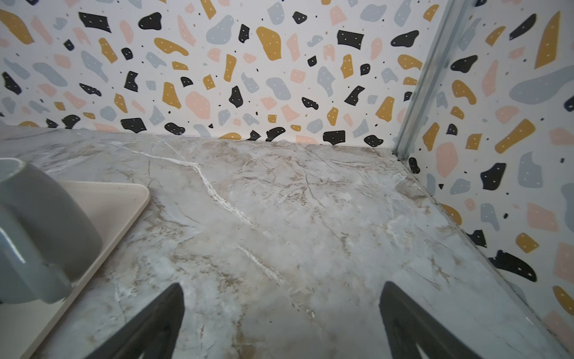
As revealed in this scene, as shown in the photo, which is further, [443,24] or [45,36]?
[45,36]

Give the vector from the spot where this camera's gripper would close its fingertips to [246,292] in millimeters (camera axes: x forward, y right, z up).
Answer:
(105, -37, -55)

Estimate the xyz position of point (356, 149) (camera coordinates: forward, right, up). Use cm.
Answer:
(45.8, 16.7, 6.1)

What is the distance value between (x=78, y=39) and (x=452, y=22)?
0.720 metres

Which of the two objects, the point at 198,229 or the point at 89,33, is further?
the point at 89,33

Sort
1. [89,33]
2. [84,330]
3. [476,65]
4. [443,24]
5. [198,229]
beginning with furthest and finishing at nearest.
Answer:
[89,33]
[443,24]
[476,65]
[198,229]
[84,330]

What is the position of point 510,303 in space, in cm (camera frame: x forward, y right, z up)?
(20.7, 23.5, -12.0)

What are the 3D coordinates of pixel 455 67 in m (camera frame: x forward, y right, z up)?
(0.374, 0.323, 0.193)

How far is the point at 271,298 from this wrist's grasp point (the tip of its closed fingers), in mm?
118

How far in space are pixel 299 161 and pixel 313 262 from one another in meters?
0.209

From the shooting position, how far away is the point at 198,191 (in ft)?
1.033

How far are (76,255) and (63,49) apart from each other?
0.459 m

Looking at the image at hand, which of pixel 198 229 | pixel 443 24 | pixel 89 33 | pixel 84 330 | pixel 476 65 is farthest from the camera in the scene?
pixel 89 33

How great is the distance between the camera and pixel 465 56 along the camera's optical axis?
1.173 ft

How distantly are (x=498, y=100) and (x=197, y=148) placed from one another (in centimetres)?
52.2

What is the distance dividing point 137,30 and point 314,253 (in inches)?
20.04

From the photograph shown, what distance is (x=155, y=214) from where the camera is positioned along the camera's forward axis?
273mm

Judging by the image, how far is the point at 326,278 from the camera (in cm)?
21.6

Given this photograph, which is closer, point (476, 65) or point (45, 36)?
point (476, 65)

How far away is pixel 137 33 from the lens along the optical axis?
0.400 m

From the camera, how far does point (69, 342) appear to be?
16.2 centimetres

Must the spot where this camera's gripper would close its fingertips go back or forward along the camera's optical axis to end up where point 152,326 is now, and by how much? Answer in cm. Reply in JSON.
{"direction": "back", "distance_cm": 2.3}

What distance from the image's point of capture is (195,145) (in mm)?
434

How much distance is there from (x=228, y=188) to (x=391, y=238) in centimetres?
24.6

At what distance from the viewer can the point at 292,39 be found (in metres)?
0.395

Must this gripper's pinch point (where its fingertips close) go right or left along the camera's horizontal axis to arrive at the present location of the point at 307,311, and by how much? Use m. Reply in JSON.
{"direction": "right", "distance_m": 0.022}

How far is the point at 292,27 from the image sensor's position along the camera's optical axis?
38.5cm
